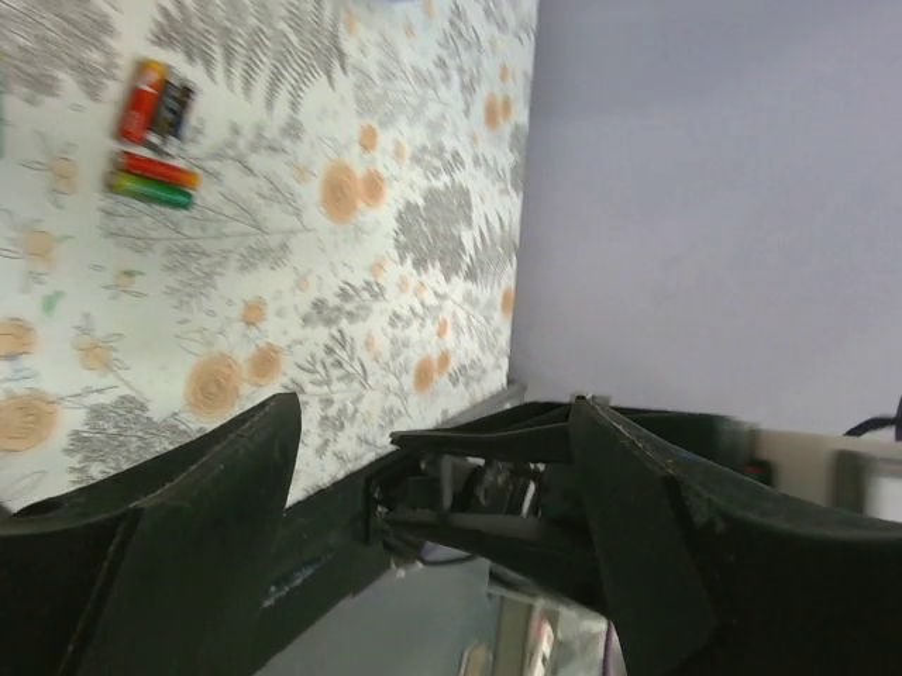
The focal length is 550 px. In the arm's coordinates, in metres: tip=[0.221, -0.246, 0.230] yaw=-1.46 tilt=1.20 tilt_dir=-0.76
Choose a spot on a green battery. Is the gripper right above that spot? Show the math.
Green battery: pixel (123, 183)
Where the gripper would land: (16, 331)
Gap right in the image ≈ 0.051 m
Gap up in the image ≈ 0.065 m
Image right, in the arm's axes = (cos(yaw), sin(yaw)) = (cos(-1.46), sin(-1.46)) = (0.111, -0.994)
Image up, in the arm's axes = (-sin(yaw), cos(yaw)) = (0.994, 0.111)
Move = gap right × image right + gap up × image up = 0.051 × (0.111, -0.994) + 0.065 × (0.994, 0.111) = (0.070, -0.043) m
Goal = tip + move = (0.221, -0.246) + (0.070, -0.043) = (0.291, -0.289) m
Distance to move = √(0.070² + (-0.043)²) = 0.082 m
Lined up (within 0.02 m)? 0.082 ≥ 0.02, so no
